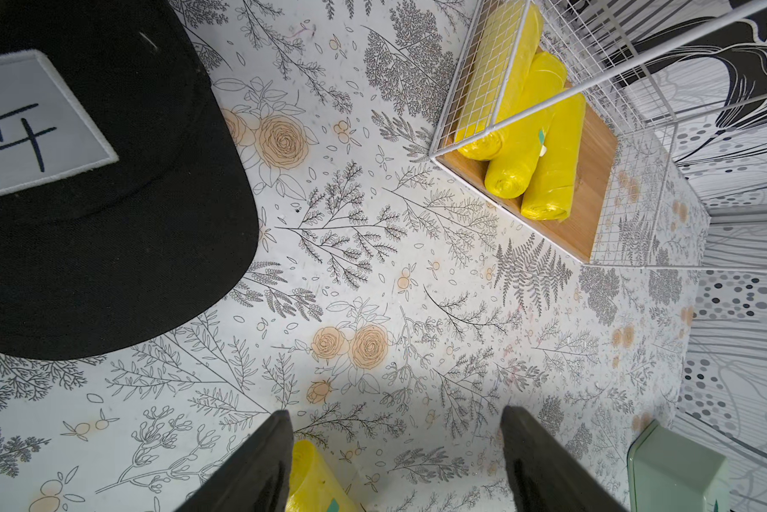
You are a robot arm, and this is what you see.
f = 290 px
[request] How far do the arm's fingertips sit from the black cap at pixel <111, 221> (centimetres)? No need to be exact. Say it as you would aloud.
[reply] eighteen centimetres
